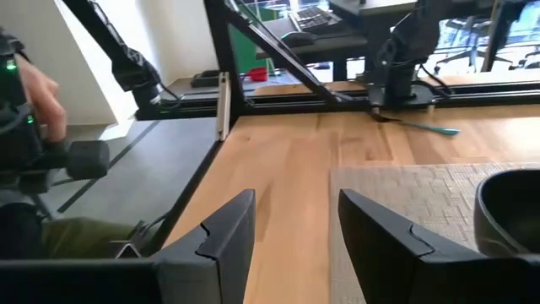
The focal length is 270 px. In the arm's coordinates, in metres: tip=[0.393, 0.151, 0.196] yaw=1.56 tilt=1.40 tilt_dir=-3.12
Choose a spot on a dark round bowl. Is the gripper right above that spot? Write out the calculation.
Dark round bowl: at (520, 223)
Where the gripper would land: below the image
Error right in the image ~ 0.195 m
Error up in the image ~ 0.100 m
Image right, in the arm's axes = (cos(yaw), sin(yaw)) = (cos(1.56), sin(1.56)) = (0.011, 1.000)
Image up, in the arm's axes = (-sin(yaw), cos(yaw)) = (-1.000, 0.011)
Move = error right * image right + error up * image up = 0.195 * (0.011, 1.000) + 0.100 * (-1.000, 0.011) = (-0.098, 0.196) m
New position = tip + move = (0.393, 0.151) + (-0.098, 0.196) = (0.295, 0.347) m
Distance to move = sqrt((-0.098)**2 + 0.196**2) = 0.219 m
Lined up (within 0.02 m)? 0.219 >= 0.02, so no
